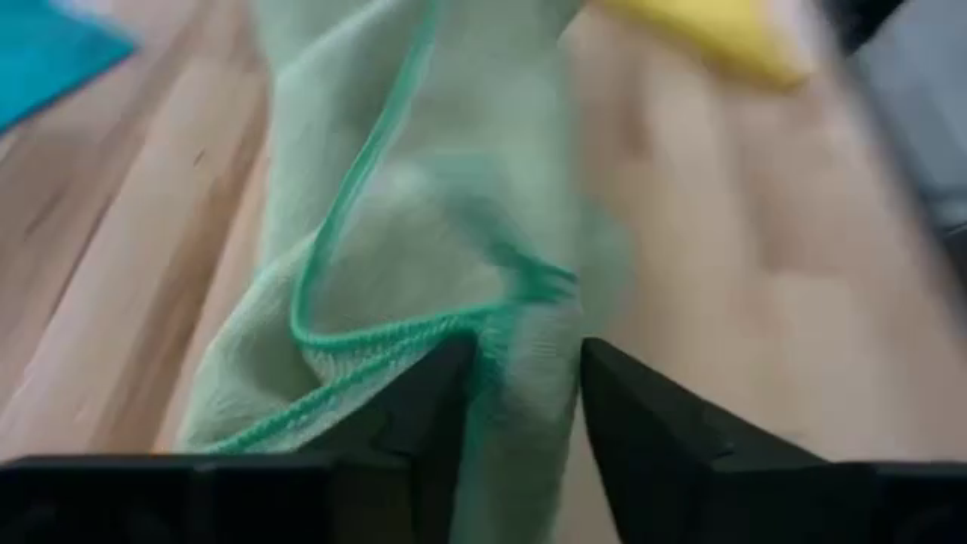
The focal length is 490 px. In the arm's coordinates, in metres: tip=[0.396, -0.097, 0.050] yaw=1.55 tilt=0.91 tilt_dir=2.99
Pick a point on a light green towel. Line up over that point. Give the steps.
Light green towel: pixel (434, 236)
Where the gripper would land: (532, 361)
Error right in the picture ≈ -0.024 m
Error up in the picture ≈ 0.037 m
Picture right, in the arm's axes = (cos(yaw), sin(yaw)) = (cos(1.55), sin(1.55)) = (0.021, 1.000)
Picture up, in the arm's axes = (-sin(yaw), cos(yaw)) = (-1.000, 0.021)
Move = error right × picture right + error up × picture up = -0.024 × (0.021, 1.000) + 0.037 × (-1.000, 0.021) = (-0.038, -0.023) m
New position = tip + move = (0.396, -0.097) + (-0.038, -0.023) = (0.358, -0.120) m
Distance to move = √((-0.038)² + (-0.023)²) = 0.044 m
Lined up to begin with (within 0.02 m)? 0.044 ≥ 0.02, so no
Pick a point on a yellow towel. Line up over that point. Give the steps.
Yellow towel: pixel (722, 24)
Where the gripper would land: (532, 361)
Error right in the picture ≈ 0.147 m
Error up in the picture ≈ 0.252 m
Picture right, in the arm's axes = (cos(yaw), sin(yaw)) = (cos(1.55), sin(1.55)) = (0.021, 1.000)
Picture up, in the arm's axes = (-sin(yaw), cos(yaw)) = (-1.000, 0.021)
Move = error right × picture right + error up × picture up = 0.147 × (0.021, 1.000) + 0.252 × (-1.000, 0.021) = (-0.249, 0.152) m
New position = tip + move = (0.396, -0.097) + (-0.249, 0.152) = (0.147, 0.055) m
Distance to move = √((-0.249)² + 0.152²) = 0.292 m
Lined up to begin with (within 0.02 m)? 0.292 ≥ 0.02, so no
